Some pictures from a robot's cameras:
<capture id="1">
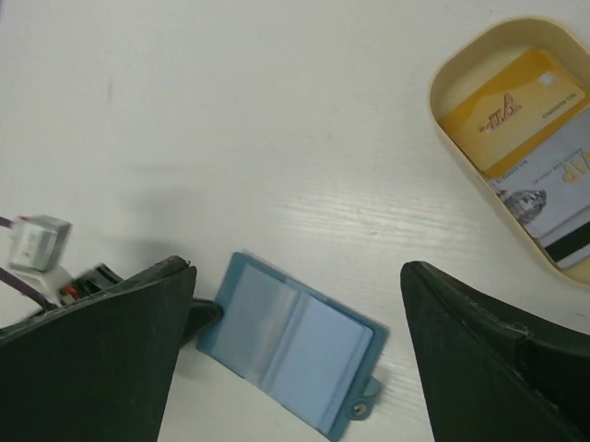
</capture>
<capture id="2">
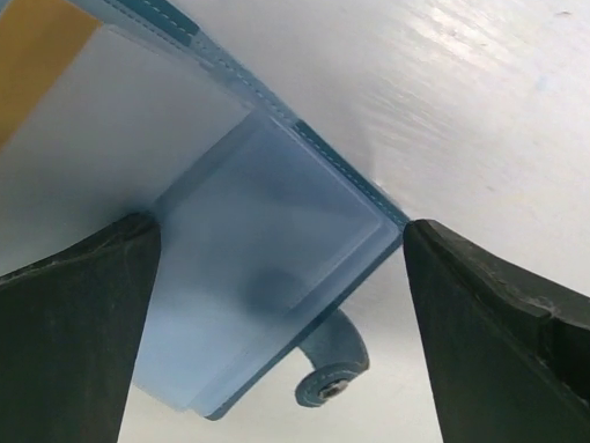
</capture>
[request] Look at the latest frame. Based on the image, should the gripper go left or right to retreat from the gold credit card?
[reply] Right
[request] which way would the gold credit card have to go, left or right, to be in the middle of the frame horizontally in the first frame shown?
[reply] Left
